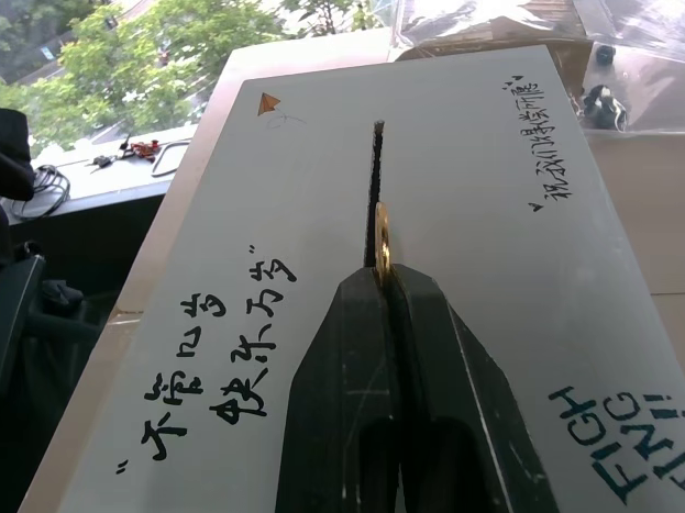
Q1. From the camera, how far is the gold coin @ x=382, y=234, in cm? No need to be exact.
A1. Approximately 11 cm.

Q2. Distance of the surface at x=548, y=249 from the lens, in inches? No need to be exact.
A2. Approximately 4 in.

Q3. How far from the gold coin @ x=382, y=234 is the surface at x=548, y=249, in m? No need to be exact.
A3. Approximately 0.04 m.

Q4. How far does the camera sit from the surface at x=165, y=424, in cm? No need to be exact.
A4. Approximately 9 cm.

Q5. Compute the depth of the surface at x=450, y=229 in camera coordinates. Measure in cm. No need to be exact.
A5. Approximately 11 cm.

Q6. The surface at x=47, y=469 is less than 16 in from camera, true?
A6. Yep.

